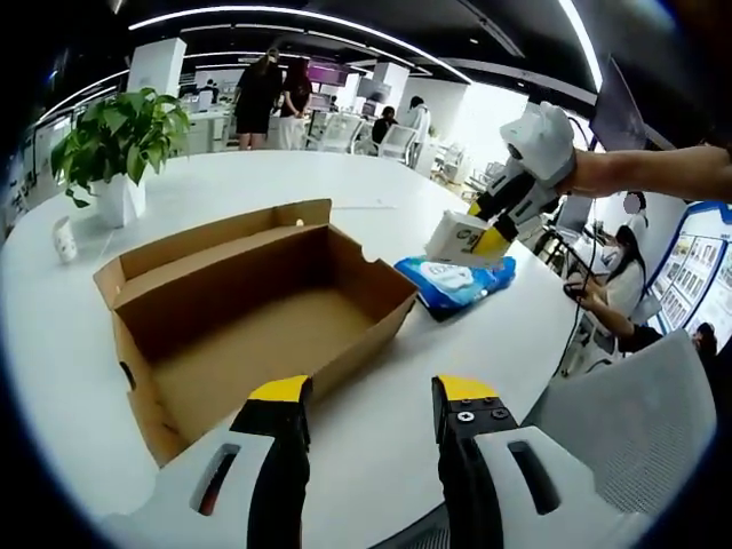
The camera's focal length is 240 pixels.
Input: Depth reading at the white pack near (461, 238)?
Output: I'd estimate 268 mm.
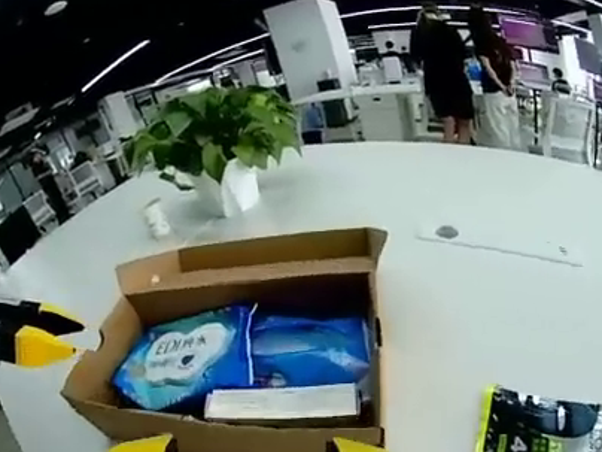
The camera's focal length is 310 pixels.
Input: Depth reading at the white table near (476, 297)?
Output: I'd estimate 345 mm.
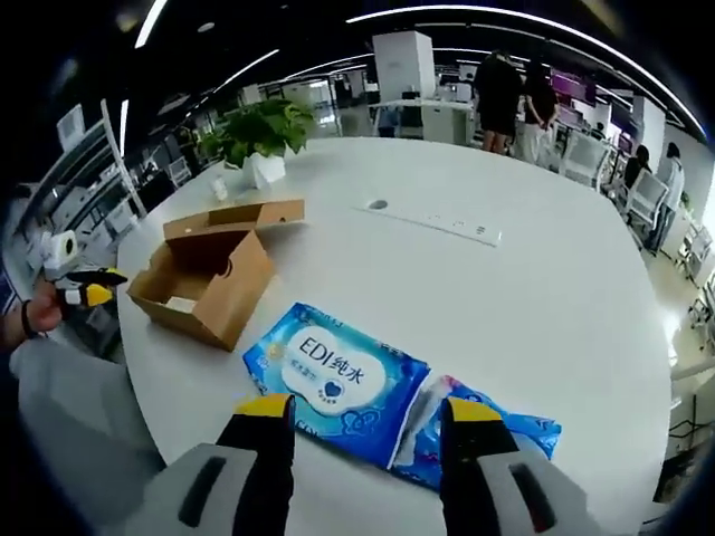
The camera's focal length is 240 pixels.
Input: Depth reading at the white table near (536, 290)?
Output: I'd estimate 281 mm.
